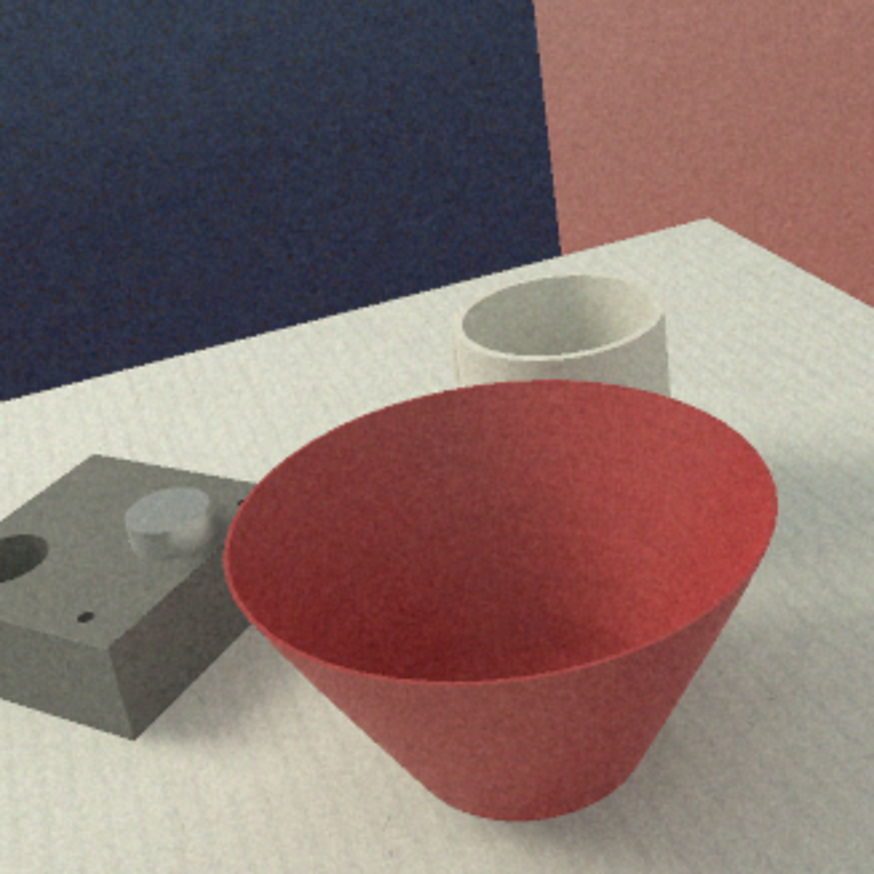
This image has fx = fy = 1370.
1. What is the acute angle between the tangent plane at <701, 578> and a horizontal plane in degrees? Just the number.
63
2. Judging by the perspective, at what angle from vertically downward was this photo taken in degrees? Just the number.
62
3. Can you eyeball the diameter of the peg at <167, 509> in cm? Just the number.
3
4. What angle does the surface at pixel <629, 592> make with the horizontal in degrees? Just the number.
62
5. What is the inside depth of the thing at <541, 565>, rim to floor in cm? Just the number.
8
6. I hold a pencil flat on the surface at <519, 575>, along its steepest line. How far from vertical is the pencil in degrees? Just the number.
28
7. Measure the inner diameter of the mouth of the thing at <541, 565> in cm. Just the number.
16
